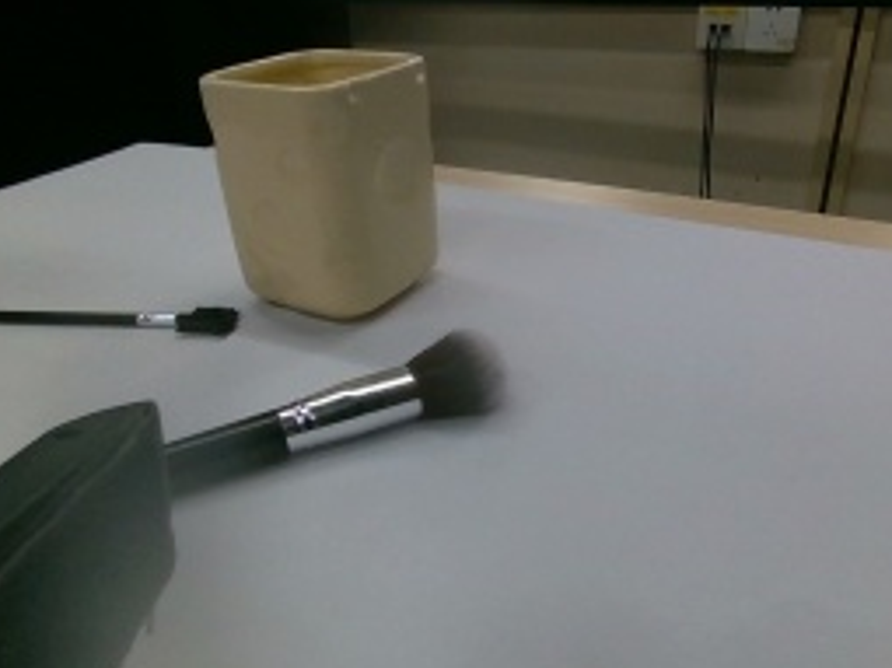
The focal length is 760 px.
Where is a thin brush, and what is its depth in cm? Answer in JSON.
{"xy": [449, 379], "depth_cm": 28.3}
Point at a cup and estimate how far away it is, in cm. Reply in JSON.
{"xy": [316, 113], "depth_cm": 30.5}
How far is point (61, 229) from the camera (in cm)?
50.0
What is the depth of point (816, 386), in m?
0.291
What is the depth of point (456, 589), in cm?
21.7
